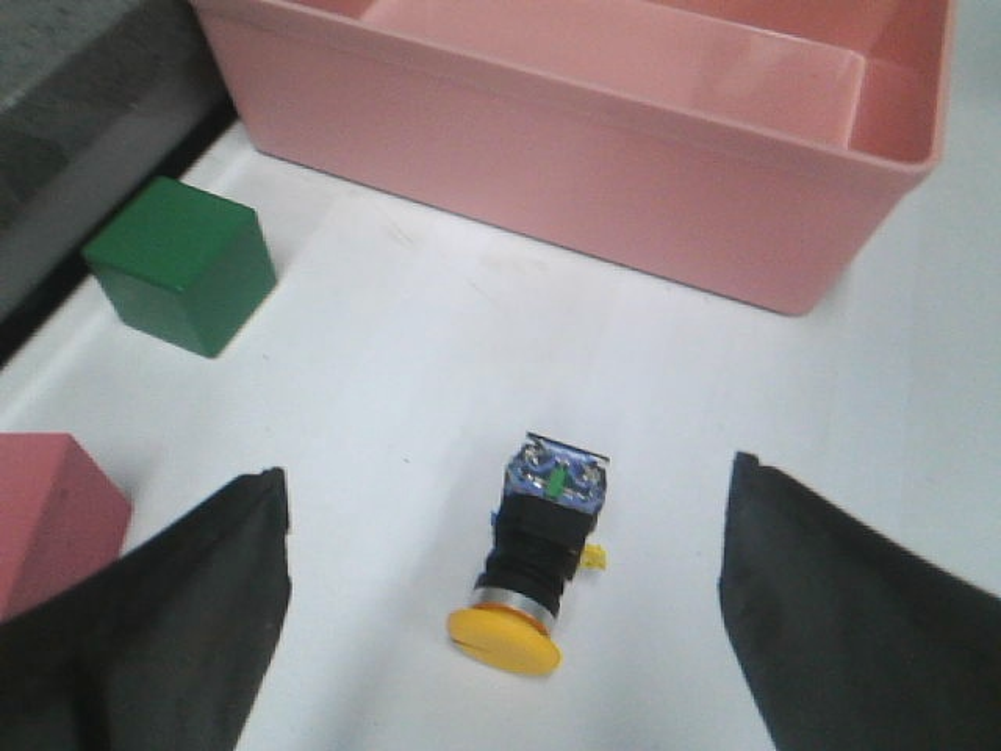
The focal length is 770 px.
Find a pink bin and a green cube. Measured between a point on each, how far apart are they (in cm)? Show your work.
Pink bin: at (721, 147), depth: about 28.6 cm
Green cube: at (182, 266), depth: about 29.8 cm
Difference across the image: about 21.0 cm
Depth difference = 29.8 - 28.6 = 1.2 cm
Total distance = sqrt(difference across the image^2 + depth difference^2) = sqrt(21.0^2 + 1.2^2) = 21.0 cm
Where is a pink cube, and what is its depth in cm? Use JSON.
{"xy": [64, 515], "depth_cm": 23.9}
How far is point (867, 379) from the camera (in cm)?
33.6
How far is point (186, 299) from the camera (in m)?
0.297
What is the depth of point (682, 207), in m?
0.319
